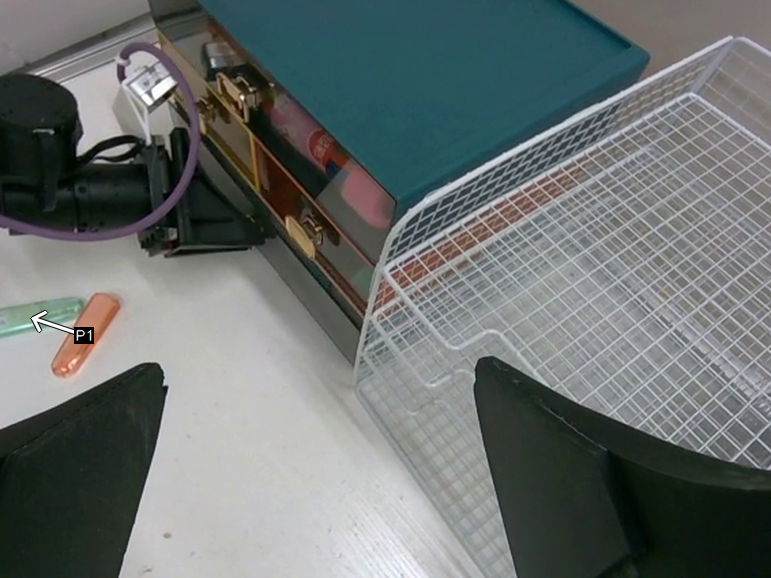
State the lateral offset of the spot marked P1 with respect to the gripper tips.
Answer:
Best guess: 272 mm left.
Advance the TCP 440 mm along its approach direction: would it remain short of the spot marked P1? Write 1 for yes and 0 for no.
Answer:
0
